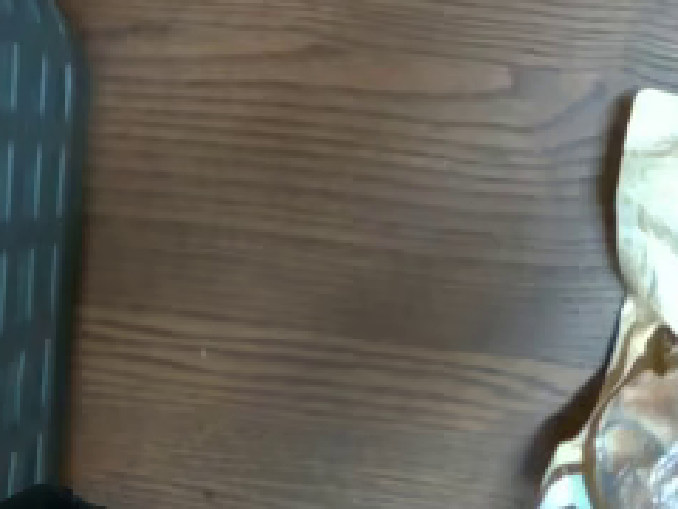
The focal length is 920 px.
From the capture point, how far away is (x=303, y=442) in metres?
0.41

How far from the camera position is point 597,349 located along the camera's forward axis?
0.38 m

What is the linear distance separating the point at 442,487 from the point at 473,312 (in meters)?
0.08

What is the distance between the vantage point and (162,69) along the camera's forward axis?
414mm

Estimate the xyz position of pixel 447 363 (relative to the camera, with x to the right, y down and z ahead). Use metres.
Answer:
(0.047, 0.047, 0.397)

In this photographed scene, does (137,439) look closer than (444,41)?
No

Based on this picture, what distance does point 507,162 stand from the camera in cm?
38.7

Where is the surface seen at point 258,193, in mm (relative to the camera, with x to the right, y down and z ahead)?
(-32, -26, 409)

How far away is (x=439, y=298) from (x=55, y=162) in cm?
16.2

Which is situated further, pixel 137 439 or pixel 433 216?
pixel 137 439

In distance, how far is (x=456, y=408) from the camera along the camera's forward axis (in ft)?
1.31

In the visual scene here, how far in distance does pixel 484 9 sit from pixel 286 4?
0.277 ft

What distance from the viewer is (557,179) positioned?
383 millimetres

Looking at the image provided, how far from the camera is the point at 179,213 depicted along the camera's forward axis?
0.42 metres

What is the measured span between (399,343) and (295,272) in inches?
2.13

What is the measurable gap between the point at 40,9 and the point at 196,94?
0.232 feet

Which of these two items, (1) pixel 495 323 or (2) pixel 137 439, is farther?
(2) pixel 137 439

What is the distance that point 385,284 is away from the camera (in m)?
0.40

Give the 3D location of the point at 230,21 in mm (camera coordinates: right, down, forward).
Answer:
(-45, -100, 406)

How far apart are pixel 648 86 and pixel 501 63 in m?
0.06

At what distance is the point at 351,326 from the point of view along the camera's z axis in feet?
1.33
